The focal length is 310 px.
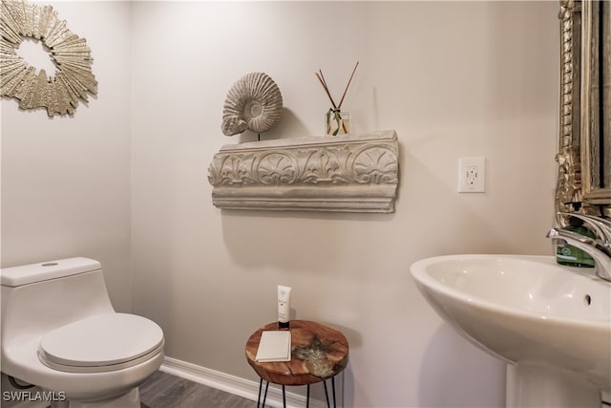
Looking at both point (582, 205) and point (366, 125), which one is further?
point (366, 125)

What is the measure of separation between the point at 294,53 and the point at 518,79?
87 centimetres

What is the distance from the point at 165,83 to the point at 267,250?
3.55 feet

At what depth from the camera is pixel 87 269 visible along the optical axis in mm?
1372

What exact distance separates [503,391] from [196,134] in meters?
1.69

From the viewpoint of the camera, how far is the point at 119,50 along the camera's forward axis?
1712 mm

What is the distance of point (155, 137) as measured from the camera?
170cm

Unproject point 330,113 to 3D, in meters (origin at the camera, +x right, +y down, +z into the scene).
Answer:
(0.10, -0.37, 1.23)

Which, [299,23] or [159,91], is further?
[159,91]

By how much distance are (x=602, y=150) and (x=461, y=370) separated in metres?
0.82

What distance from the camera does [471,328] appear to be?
58cm

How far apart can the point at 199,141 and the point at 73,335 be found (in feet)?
3.19

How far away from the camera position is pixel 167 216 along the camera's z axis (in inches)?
65.8

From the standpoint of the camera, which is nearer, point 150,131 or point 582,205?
point 582,205

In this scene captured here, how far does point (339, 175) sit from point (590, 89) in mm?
767

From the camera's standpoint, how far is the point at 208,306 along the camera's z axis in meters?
1.56

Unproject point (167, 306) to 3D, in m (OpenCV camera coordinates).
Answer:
(-0.76, 0.56, 1.68)

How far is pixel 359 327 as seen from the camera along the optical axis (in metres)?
1.25

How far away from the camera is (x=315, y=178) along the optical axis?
4.12 feet

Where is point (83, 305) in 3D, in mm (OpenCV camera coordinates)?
(-983, 448, 1354)

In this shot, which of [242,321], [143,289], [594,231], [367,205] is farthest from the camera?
[143,289]

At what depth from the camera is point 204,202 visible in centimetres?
156

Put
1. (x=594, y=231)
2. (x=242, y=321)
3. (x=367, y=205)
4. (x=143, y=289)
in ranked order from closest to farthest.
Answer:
1. (x=594, y=231)
2. (x=367, y=205)
3. (x=242, y=321)
4. (x=143, y=289)
